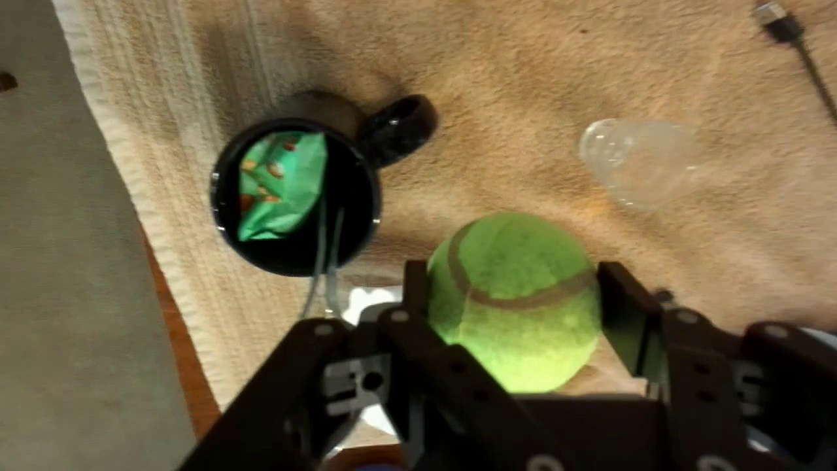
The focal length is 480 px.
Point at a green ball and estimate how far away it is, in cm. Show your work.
Pixel: (517, 321)
Opposite edges: (448, 240), (591, 354)
Size in pixels = sqrt((591 - 448)**2 + (354 - 240)**2) = 183 px
Physical size ~ 5.8 cm
Depth = focal length * physical size / size in pixels = 480 * 5.8 / 183 = 15.2 cm
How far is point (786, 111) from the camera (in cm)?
32.6
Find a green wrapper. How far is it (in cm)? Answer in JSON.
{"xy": [282, 187], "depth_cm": 24.3}
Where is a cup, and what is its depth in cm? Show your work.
Pixel: (638, 161)
Opposite edges: (584, 164), (697, 164)
Size in pixels = 697 - 584 = 113 px
Physical size ~ 8.1 cm
Depth = focal length * physical size / size in pixels = 480 * 8.1 / 113 = 34.4 cm
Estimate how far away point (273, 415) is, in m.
0.088
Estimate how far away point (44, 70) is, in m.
0.984
